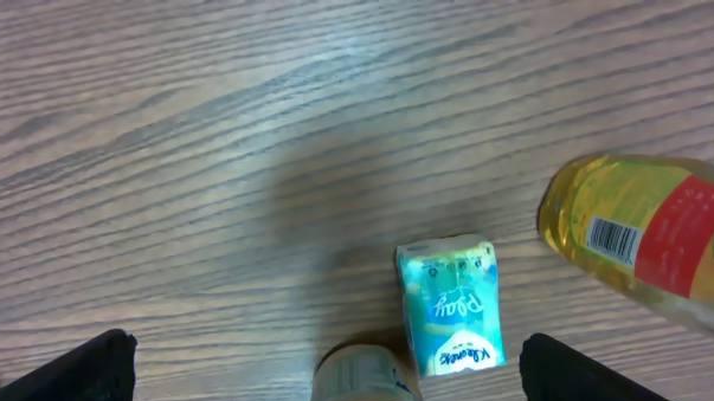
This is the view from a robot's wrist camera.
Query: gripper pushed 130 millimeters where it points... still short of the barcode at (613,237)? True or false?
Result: false
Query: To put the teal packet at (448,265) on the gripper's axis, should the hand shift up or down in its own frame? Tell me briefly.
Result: Go down.
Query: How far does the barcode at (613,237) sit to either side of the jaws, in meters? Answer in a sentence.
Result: The horizontal offset in the image from the tool tip to the barcode at (613,237) is 0.120 meters to the right.
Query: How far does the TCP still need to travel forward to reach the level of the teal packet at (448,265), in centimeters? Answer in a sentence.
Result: The approach depth from the fingertips to the teal packet at (448,265) is about 10.1 centimeters.
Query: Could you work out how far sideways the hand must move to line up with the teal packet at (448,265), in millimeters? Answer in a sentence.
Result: The side-to-side move that centers the gripper on the teal packet at (448,265) is 58 millimeters to the right.
